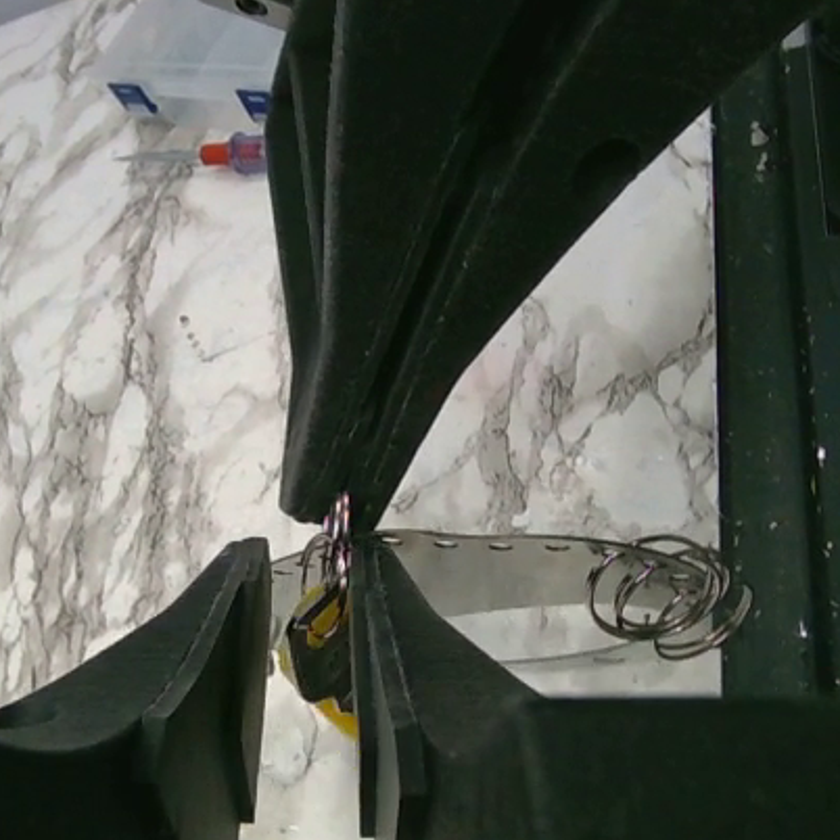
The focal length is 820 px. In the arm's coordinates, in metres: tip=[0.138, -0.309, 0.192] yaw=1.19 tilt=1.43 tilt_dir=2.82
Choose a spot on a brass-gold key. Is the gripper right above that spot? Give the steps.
Brass-gold key: at (320, 648)
Going straight down, the gripper lands at: (536, 749)
Offset right in the image ≈ 0.002 m
Offset up in the image ≈ -0.015 m (measured parallel to the ground, though from here the point appears above the landing spot)
Image right, in the arm's axes = (cos(yaw), sin(yaw)) = (cos(1.19), sin(1.19)) = (0.372, 0.928)
Image up, in the arm's axes = (-sin(yaw), cos(yaw)) = (-0.928, 0.372)
Move = offset right · image right + offset up · image up = 0.002 · (0.372, 0.928) + (-0.015) · (-0.928, 0.372) = (0.015, -0.004) m
New position = tip + move = (0.138, -0.309) + (0.015, -0.004) = (0.153, -0.313) m
Length of the move = √(0.015² + (-0.004)²) = 0.016 m
Lined up (within 0.02 m)? 0.016 < 0.02, so yes
